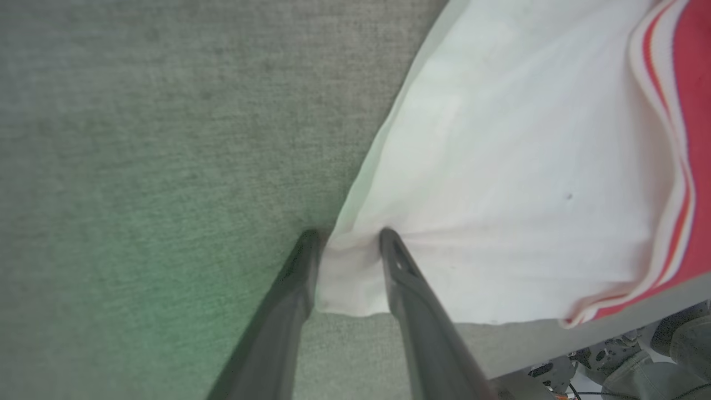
### Give the depth of the surface at (x=111, y=329) relative to the camera.
(a) 8.7 cm
(b) 12.3 cm
a

### Range to the surface at (x=99, y=203)?
(a) 3.5 cm
(b) 7.3 cm
b

### How far is the surface at (x=58, y=170) from the surface at (x=99, y=203), in centimeters?
1.3 cm

### What's the spatial distance between the surface at (x=322, y=142) and the surface at (x=99, y=277)?
(a) 2.0 cm
(b) 4.0 cm
(c) 1.0 cm
(d) 8.1 cm
d

